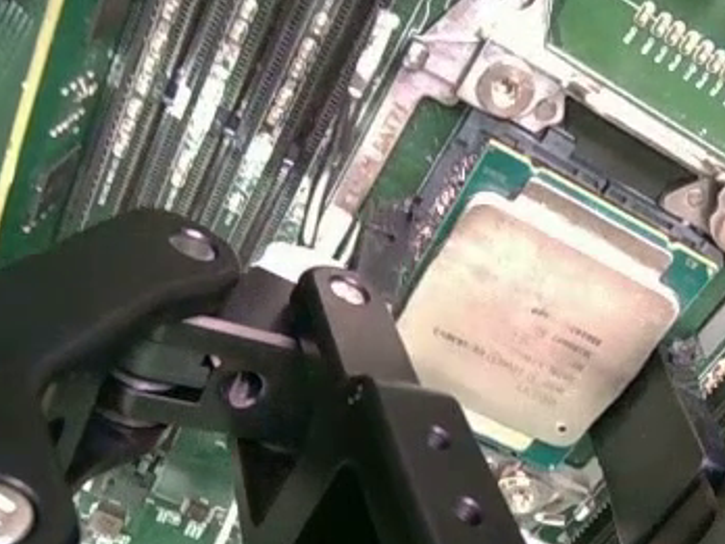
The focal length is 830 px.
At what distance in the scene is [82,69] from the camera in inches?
4.69

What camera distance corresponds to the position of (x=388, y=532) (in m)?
0.076

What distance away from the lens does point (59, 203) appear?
14.1 centimetres

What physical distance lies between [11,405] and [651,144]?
96 millimetres

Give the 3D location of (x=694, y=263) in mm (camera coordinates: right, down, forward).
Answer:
(57, -2, 137)

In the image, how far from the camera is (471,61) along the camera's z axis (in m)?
0.128

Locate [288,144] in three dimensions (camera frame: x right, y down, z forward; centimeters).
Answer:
(-1.2, -2.0, 13.8)

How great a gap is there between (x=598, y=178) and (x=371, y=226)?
39mm

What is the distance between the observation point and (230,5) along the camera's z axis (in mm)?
130

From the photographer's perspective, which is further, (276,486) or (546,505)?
(546,505)

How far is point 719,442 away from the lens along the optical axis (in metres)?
0.122

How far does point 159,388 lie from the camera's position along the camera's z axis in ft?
0.352

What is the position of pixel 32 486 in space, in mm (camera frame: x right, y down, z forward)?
(-26, 17, 67)

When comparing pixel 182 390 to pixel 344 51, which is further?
pixel 344 51

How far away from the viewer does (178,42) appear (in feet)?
0.436

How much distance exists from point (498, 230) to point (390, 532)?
0.217 ft

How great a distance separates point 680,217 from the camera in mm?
136

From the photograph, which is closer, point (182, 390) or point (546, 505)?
point (182, 390)

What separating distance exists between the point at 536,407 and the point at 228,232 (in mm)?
63

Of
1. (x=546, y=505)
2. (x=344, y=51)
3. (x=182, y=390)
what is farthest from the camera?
(x=546, y=505)

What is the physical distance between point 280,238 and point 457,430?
67mm

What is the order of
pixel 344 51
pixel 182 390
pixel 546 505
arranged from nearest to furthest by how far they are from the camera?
1. pixel 182 390
2. pixel 344 51
3. pixel 546 505
